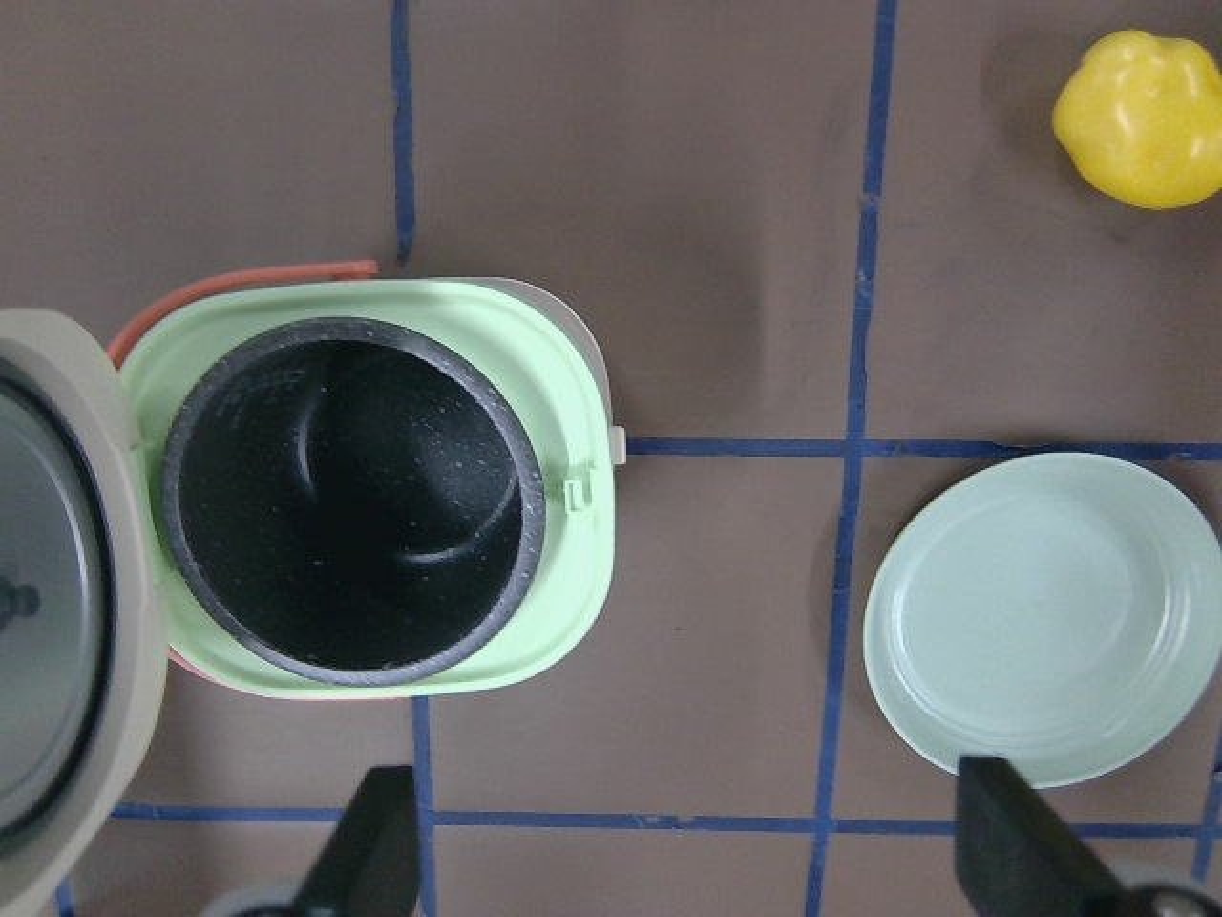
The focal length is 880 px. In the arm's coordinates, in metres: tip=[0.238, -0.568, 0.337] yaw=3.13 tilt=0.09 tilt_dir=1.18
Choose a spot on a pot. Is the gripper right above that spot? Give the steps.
Pot: pixel (344, 499)
Where the gripper would land: (659, 455)
Gap right in the image ≈ -0.153 m
Gap up in the image ≈ -0.007 m
Image right, in the arm's axes = (cos(yaw), sin(yaw)) = (cos(3.13), sin(3.13)) = (-1.000, 0.012)
Image up, in the arm's axes = (-sin(yaw), cos(yaw)) = (-0.012, -1.000)
Move = gap right × image right + gap up × image up = -0.153 × (-1.000, 0.012) + (-0.007) × (-0.012, -1.000) = (0.153, 0.005) m
New position = tip + move = (0.238, -0.568) + (0.153, 0.005) = (0.391, -0.563) m
Distance to move = √(0.153² + 0.005²) = 0.153 m
Lined up (within 0.02 m)? 0.153 ≥ 0.02, so no
